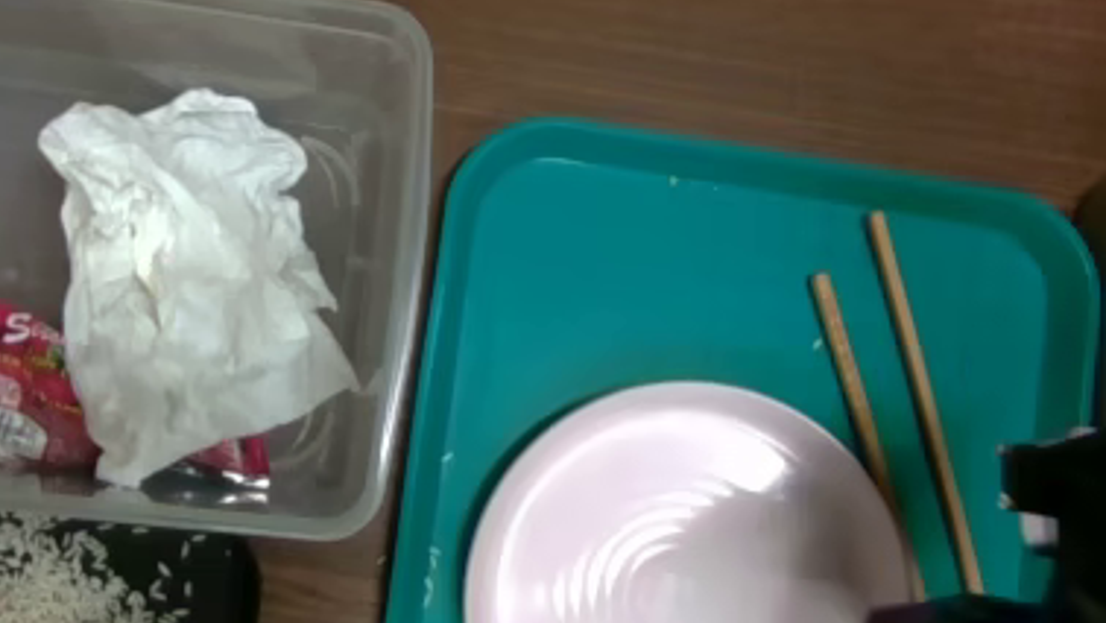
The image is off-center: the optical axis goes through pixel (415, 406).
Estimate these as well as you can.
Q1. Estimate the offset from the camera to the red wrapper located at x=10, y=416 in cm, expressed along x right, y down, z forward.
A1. [-16.0, 0.4, 37.6]

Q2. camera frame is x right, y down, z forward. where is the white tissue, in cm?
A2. [-8.2, -1.9, 37.5]

